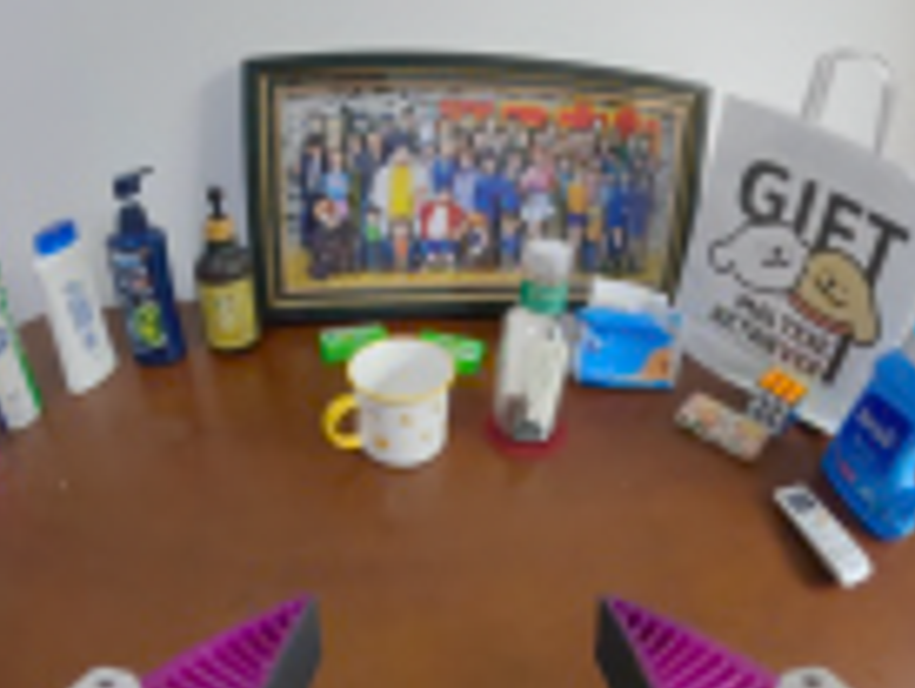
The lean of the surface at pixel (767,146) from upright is 4°.
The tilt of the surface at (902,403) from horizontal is 90°.
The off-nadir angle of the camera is 57°.
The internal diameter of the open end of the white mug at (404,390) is 3.4 in.
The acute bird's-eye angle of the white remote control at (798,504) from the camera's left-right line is 74°.
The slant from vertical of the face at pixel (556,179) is 13°.
